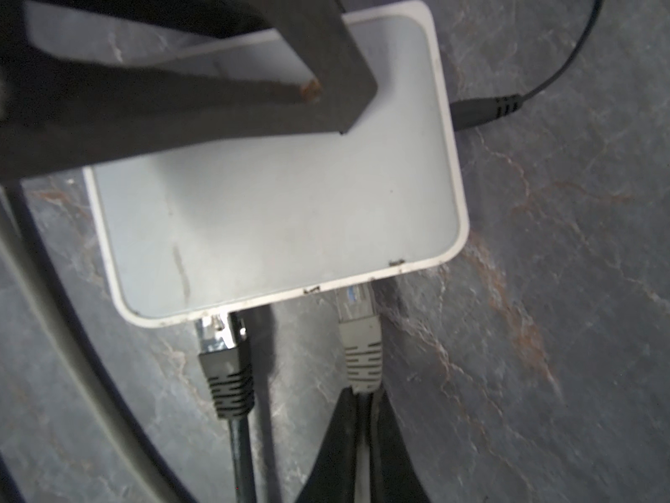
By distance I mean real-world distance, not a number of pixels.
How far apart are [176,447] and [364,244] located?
10.1cm

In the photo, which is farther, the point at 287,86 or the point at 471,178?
the point at 471,178

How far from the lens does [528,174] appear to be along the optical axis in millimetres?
96

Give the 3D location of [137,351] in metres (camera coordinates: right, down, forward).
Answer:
(-0.071, 0.034, 0.111)

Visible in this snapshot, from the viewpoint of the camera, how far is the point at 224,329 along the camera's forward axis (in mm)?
90

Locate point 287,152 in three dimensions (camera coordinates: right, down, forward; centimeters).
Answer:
(-1.3, -2.6, 8.1)

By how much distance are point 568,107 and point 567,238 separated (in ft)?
0.145

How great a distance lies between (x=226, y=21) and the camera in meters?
0.080

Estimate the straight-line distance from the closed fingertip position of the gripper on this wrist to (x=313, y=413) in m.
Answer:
0.022

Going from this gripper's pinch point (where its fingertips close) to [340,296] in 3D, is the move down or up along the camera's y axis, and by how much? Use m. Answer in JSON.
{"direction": "up", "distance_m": 0.034}

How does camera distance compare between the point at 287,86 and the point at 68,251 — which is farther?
the point at 68,251

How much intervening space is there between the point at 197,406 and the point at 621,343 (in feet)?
0.528

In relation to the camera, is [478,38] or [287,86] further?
[478,38]

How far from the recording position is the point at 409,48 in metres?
0.075

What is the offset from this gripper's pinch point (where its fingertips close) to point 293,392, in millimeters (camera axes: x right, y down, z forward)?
(-23, 2, 13)

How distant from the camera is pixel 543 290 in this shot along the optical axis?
99mm

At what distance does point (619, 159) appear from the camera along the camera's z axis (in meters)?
0.093

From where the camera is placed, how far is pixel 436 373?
104 millimetres

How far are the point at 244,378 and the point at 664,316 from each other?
0.508ft

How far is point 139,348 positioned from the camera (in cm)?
11.1

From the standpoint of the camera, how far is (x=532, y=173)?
96mm

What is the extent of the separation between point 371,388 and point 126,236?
0.083 metres

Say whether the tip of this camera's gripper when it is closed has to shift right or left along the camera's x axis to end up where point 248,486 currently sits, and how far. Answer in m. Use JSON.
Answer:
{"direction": "left", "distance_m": 0.037}

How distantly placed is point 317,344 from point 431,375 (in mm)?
44

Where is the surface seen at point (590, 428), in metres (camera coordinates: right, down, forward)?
(0.098, 0.064, 0.102)
